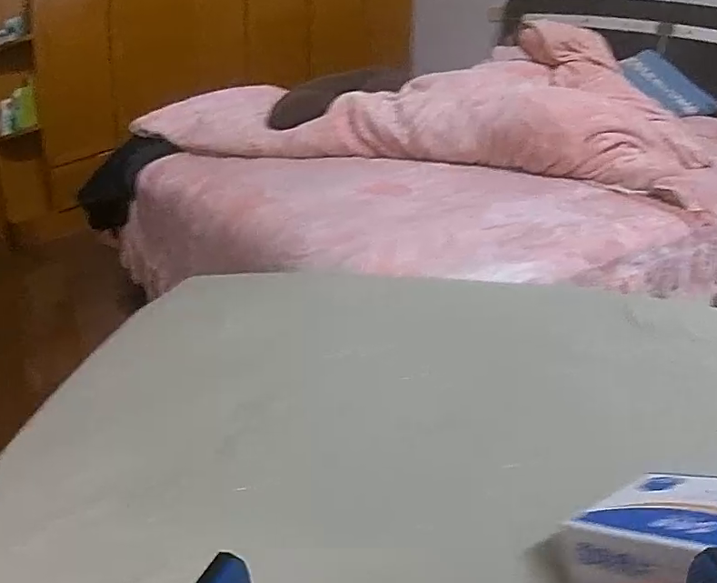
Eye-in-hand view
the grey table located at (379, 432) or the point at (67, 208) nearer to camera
the grey table located at (379, 432)
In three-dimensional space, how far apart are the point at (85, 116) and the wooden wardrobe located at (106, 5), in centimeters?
about 59.3 centimeters
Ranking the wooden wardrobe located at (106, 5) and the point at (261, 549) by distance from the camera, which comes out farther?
the wooden wardrobe located at (106, 5)
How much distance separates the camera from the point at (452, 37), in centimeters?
about 317.3 centimeters
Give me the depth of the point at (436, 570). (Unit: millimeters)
about 203 millimeters
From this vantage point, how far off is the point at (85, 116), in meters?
about 2.568 meters
